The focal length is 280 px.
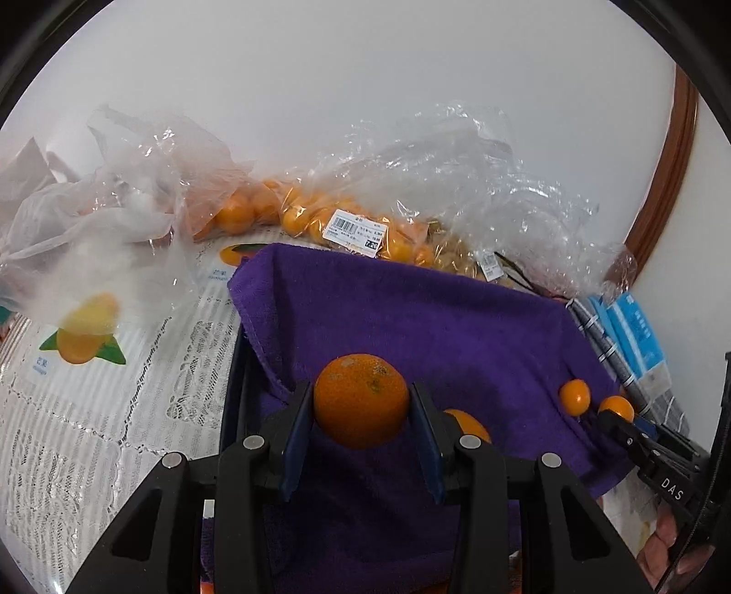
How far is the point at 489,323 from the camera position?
25.4cm

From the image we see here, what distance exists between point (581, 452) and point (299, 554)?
23.0 centimetres

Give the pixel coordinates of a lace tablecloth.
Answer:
(91,434)

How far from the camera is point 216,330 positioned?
173 millimetres

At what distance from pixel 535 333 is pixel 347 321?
0.20m

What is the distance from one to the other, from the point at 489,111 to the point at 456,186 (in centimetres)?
11.9

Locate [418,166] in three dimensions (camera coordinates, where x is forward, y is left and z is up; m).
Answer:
(0.309, -0.072, 0.188)

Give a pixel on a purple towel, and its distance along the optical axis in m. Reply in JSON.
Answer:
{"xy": [434, 320], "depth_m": 0.235}

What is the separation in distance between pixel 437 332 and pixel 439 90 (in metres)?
0.30

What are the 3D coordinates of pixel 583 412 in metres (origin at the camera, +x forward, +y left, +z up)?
(0.182, -0.199, -0.085)

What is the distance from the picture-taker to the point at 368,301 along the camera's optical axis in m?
0.22

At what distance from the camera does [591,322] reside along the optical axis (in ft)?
0.80

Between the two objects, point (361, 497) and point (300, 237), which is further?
point (300, 237)

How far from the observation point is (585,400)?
0.587 ft

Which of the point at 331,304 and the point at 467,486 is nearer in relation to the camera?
the point at 467,486

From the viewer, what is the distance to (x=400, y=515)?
0.11m

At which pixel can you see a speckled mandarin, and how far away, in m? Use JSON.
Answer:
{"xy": [361, 411], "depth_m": 0.097}

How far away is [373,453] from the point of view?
136mm

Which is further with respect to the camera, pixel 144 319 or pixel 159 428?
pixel 144 319

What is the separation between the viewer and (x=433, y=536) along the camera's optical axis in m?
0.11
